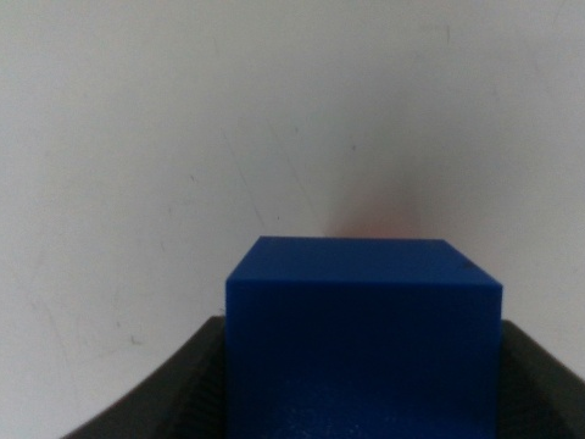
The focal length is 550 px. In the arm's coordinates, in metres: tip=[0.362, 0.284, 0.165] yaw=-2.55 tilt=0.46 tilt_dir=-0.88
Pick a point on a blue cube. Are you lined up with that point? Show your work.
Blue cube: at (363, 320)
Spot straight below the gripper: (350, 371)
Error right in the image ≈ 0.003 m
Error up in the image ≈ 0.011 m
Image right, in the arm's axes = (cos(yaw), sin(yaw)) = (cos(-2.55), sin(-2.55)) = (-0.830, -0.558)
Image up, in the arm's axes = (-sin(yaw), cos(yaw)) = (0.558, -0.830)
Move = error right × image right + error up × image up = 0.003 × (-0.830, -0.558) + 0.011 × (0.558, -0.830) = (0.004, -0.011) m
Target = tip + move = (0.362, 0.284) + (0.004, -0.011) = (0.366, 0.273) m
Length of the move = √(0.004² + (-0.011)²) = 0.012 m
Lined up (within 0.02 m)? 0.012 < 0.02, so yes
